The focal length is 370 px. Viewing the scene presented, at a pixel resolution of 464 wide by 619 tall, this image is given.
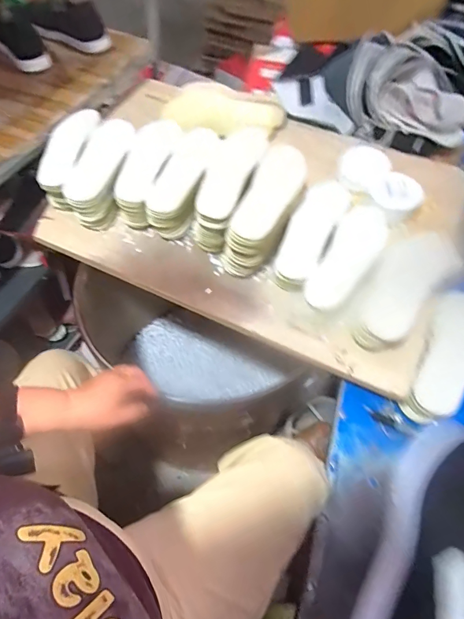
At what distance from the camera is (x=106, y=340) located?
3.450 feet

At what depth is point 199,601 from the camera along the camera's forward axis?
41.5 centimetres

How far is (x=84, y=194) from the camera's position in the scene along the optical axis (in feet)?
2.330

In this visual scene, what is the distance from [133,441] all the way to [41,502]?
97.9cm

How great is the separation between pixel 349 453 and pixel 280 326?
0.786ft

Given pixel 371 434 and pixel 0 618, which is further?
pixel 371 434

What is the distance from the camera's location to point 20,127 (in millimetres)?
827

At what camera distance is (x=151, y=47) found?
103.0 centimetres

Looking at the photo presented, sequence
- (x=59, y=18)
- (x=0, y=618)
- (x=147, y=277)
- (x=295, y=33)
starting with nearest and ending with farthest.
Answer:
1. (x=0, y=618)
2. (x=147, y=277)
3. (x=59, y=18)
4. (x=295, y=33)

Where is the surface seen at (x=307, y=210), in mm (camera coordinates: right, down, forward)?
(140, -181, 730)

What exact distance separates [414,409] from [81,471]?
0.551 metres

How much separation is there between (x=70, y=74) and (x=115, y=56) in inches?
5.09

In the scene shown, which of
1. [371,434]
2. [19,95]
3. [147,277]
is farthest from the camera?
[19,95]

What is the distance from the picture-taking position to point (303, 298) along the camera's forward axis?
2.198 feet

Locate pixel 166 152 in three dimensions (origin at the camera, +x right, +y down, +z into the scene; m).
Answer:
(-0.136, -0.312, 0.772)

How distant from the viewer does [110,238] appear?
30.07 inches

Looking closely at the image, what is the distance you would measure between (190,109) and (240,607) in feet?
3.113

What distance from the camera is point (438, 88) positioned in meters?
0.978

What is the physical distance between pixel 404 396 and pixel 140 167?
2.091ft

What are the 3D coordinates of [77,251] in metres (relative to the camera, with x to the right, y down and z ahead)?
(-0.313, -0.115, 0.734)

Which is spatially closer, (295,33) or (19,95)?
(19,95)

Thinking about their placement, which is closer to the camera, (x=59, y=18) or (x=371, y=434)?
(x=371, y=434)

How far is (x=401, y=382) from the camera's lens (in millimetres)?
625
